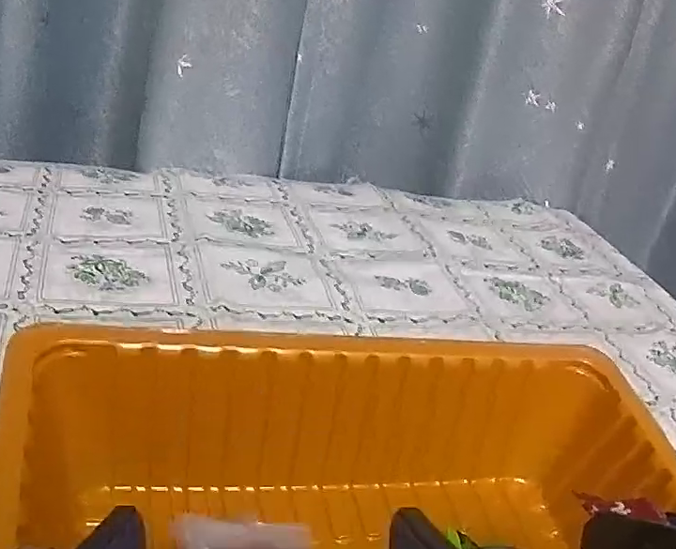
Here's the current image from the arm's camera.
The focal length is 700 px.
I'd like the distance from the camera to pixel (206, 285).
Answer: ~43.3 centimetres
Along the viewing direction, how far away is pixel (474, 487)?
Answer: ~32.3 centimetres
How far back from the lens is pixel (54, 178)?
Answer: ~54.0 centimetres
